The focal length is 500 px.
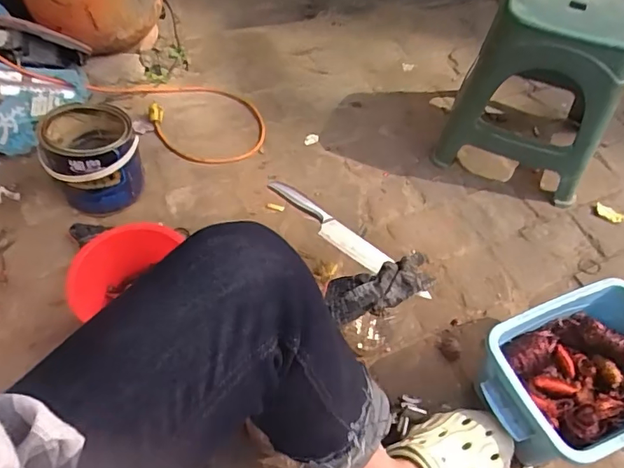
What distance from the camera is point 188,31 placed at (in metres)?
1.35

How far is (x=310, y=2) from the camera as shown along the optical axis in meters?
1.35

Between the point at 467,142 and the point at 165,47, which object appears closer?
the point at 467,142

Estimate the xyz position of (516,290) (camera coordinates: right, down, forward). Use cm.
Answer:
(36.1, 10.0, 88.0)

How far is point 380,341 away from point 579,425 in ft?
0.96

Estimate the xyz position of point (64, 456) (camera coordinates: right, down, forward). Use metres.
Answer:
(-0.159, 0.143, 0.319)

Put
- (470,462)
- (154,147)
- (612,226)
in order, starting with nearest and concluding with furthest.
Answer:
(470,462) → (612,226) → (154,147)

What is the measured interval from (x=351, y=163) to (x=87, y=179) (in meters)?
0.52

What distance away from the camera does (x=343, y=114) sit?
114.3 cm

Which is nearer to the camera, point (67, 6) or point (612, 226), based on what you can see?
point (612, 226)

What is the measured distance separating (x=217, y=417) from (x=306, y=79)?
99.8 centimetres

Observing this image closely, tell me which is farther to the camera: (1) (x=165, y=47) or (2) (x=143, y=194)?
(1) (x=165, y=47)

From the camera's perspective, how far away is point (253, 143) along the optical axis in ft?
3.54

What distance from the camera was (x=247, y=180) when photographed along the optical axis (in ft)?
3.40

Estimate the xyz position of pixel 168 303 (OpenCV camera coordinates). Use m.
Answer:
(-0.102, 0.049, 0.353)

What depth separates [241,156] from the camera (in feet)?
3.50

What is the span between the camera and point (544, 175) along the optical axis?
1.05 m

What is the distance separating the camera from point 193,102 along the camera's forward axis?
3.839ft

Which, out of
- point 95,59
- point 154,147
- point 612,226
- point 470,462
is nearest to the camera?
point 470,462

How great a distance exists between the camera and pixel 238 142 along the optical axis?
1.08 meters

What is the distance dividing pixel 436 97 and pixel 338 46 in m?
0.30

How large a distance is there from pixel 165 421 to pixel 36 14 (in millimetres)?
1139

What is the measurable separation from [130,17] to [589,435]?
1198 millimetres
